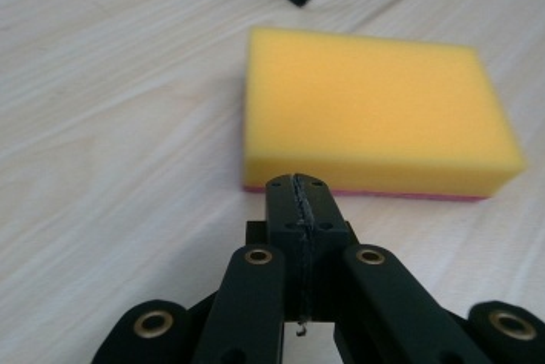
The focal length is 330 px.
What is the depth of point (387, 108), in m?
0.139
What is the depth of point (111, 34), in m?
0.183
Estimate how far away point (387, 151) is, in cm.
12.9
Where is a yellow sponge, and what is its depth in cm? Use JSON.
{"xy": [375, 117], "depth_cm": 13.6}
